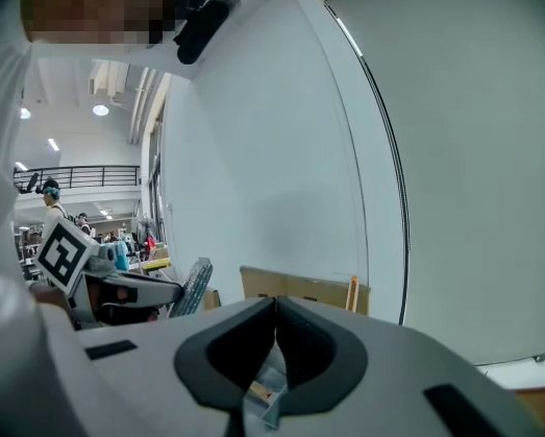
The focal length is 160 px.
Query: Please report the distance between the lens and the point at x=356, y=107. Measure in centimetres. Round it.
Result: 35 cm
Query: Please report the distance between the lens and the point at x=332, y=114. Measure in centimetres. Round it.
Result: 42 cm
Query: Please report the distance between the lens and the point at x=292, y=134. Measure in centimetres. Round it.
Result: 53 cm
